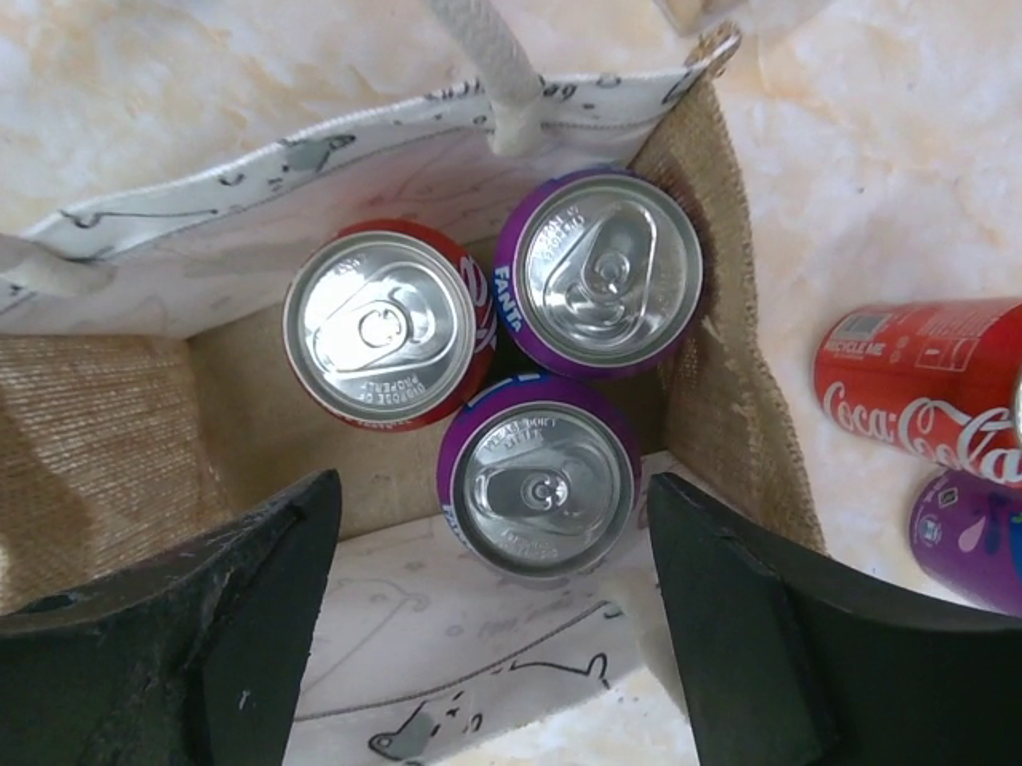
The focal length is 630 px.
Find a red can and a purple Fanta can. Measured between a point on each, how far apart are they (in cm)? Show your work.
Red can: pixel (917, 379), depth: about 21.8 cm
Purple Fanta can: pixel (537, 469), depth: about 18.4 cm
Offset across the image: about 13.8 cm
Depth offset = 21.8 - 18.4 = 3.4 cm
Straight-line distance = sqrt(offset across the image^2 + depth offset^2) = sqrt(13.8^2 + 3.4^2) = 14.2 cm
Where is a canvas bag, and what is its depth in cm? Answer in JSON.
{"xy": [130, 422], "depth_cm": 21.0}
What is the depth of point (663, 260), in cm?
17.7
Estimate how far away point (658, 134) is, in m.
0.169
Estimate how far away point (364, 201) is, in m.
0.190
